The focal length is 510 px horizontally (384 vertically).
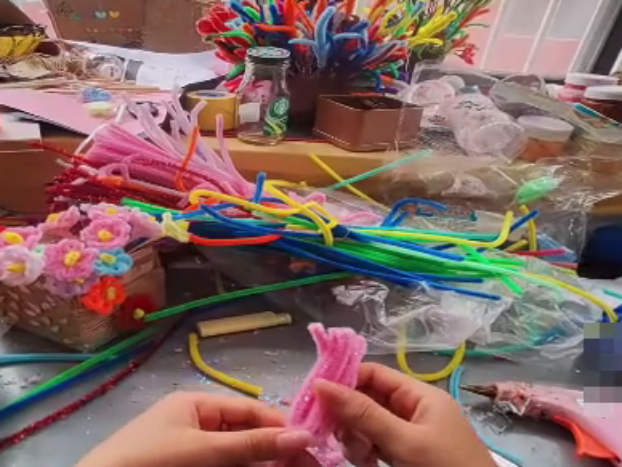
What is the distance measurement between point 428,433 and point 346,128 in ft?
1.38

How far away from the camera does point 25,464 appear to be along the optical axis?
0.976ft

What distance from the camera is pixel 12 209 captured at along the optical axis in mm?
617

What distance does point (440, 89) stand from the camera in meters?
0.72

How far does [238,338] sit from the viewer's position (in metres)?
0.43

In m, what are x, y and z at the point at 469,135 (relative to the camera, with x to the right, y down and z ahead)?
(0.174, -0.146, 0.568)

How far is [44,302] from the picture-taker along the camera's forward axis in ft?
1.21

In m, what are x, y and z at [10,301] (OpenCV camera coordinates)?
(-0.237, 0.071, 0.389)

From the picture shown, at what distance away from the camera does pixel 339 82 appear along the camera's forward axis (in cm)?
64.7

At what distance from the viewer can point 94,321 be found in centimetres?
37.9

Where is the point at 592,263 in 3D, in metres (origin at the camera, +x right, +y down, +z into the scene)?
(0.345, 0.046, 0.656)

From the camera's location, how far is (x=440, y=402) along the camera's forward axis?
26.4 centimetres

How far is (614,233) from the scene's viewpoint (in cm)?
65.2
